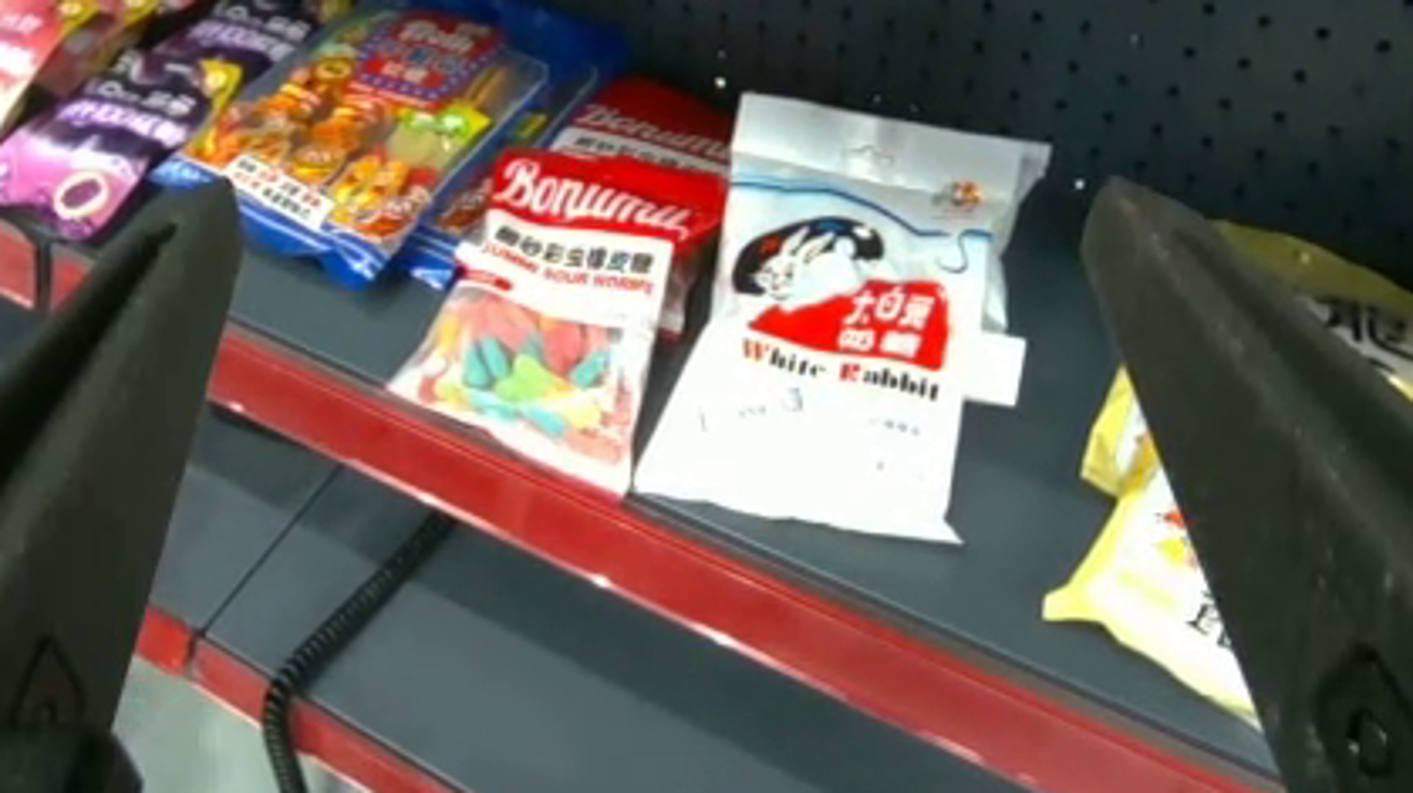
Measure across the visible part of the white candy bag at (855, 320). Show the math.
True size ~ 14.3 cm
Opposite edges: (713, 293), (1024, 353)
Size in the image = sqrt((1024 - 713)**2 + (353 - 293)**2) = 317 px
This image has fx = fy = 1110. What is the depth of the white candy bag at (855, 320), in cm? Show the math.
Depth = focal length * true size / size in the image = 1110 * 14.3 / 317 = 50.1 cm
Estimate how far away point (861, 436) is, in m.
0.483
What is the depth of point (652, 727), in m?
0.821
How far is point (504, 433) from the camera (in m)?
0.509
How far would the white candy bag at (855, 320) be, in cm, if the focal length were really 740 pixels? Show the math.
Depth = focal length * true size / size in the image = 740 * 14.3 / 317 = 33.4 cm
